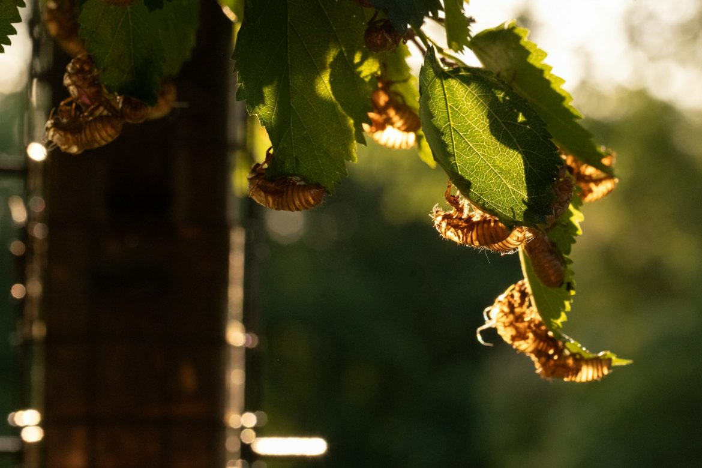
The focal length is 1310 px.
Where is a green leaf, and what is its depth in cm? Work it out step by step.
Pixel: (489, 141)
Edge pixels: (425, 56), (545, 218)
Span in the image = √((545 − 425)² + (218 − 56)²) = 202 px
Physical span ≈ 3.7 cm
Distance = focal length × physical span ÷ span in the image = 1310 × 3.7 ÷ 202 = 24.0 cm
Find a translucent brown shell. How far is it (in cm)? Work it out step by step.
Pixel: (540, 339)
Edge pixels: (494, 303), (597, 380)
Span in the image = √((597 − 494)² + (380 − 303)²) = 129 px
Physical span ≈ 3.0 cm
Distance = focal length × physical span ÷ span in the image = 1310 × 3.0 ÷ 129 = 30.5 cm
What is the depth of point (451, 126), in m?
0.241
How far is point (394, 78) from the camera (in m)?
0.285
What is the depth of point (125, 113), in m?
0.287
